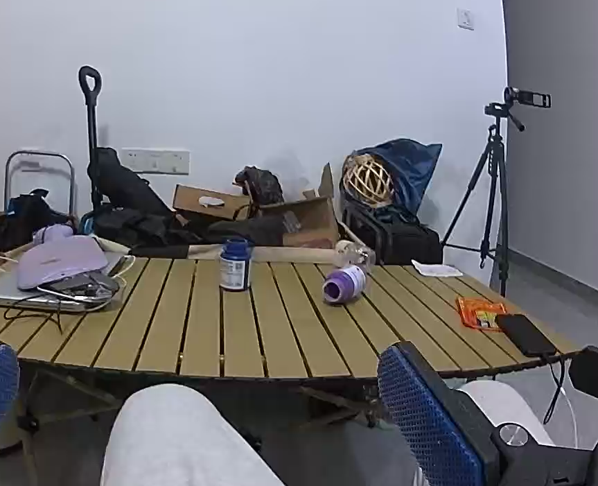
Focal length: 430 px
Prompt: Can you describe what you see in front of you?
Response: I see a slatted wooden-looking table holding a few bottles, a pile of items and a phone, with boxes, bags and a tripod by a white wall behind it.

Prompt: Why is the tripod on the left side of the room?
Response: The tripod is actually on the right side, not the left.

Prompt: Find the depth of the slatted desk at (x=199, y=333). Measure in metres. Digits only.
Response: 0.65

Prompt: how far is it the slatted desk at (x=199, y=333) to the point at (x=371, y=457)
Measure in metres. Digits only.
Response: 0.73

